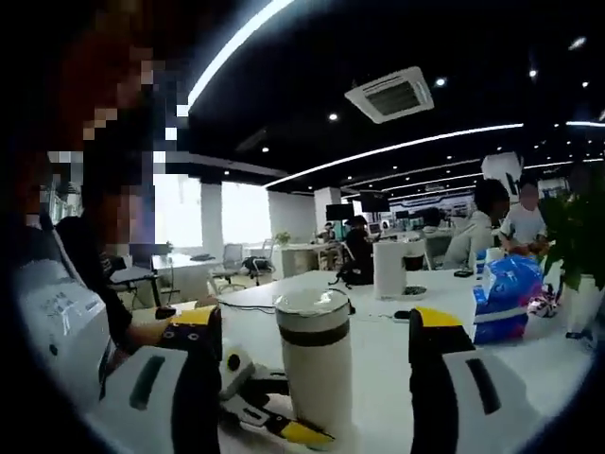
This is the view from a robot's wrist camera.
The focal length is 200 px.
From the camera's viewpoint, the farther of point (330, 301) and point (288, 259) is point (288, 259).
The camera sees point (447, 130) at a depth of 314 centimeters.
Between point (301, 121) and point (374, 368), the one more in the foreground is point (374, 368).
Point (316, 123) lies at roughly 326 centimeters from the camera.
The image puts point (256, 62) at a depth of 175 centimeters.
